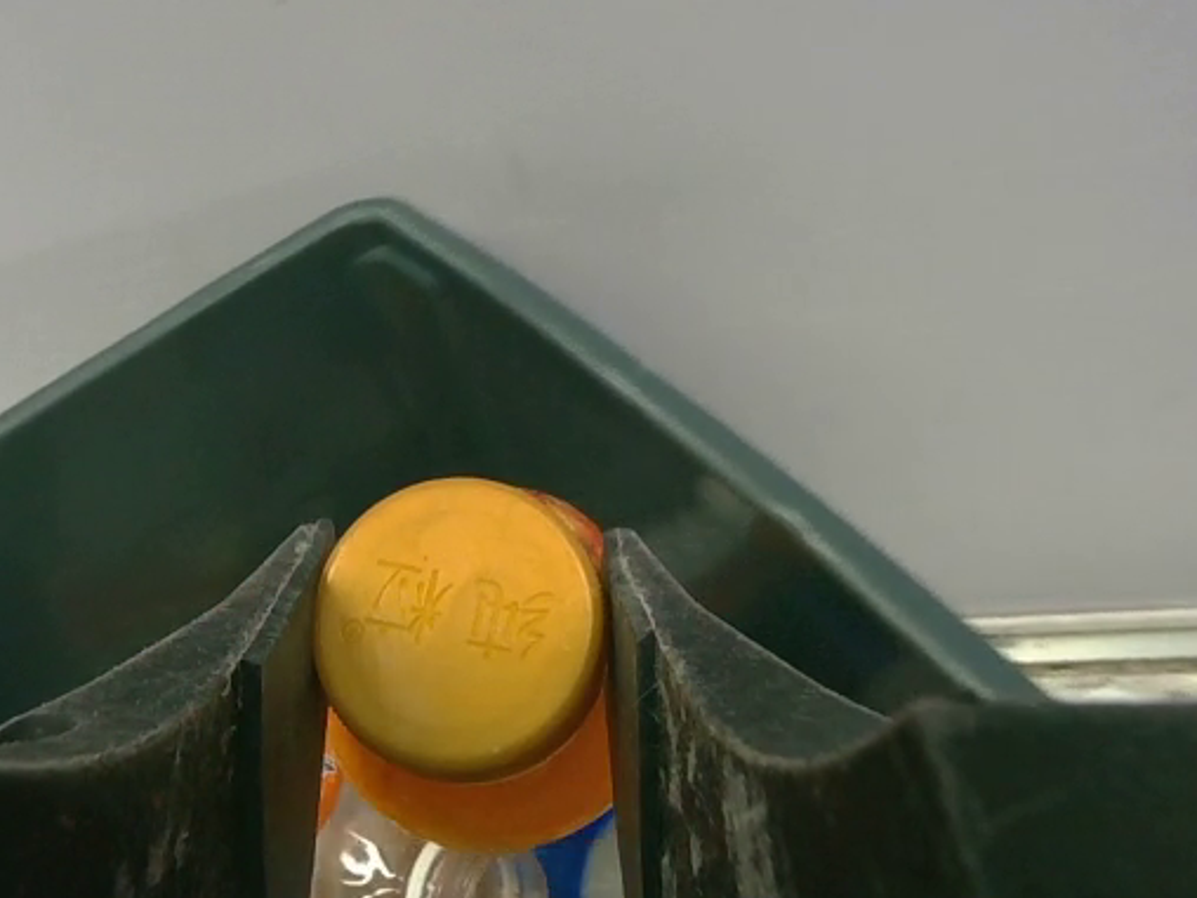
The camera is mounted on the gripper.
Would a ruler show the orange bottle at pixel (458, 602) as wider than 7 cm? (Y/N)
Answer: N
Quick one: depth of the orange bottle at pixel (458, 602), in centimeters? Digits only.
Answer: 11.8
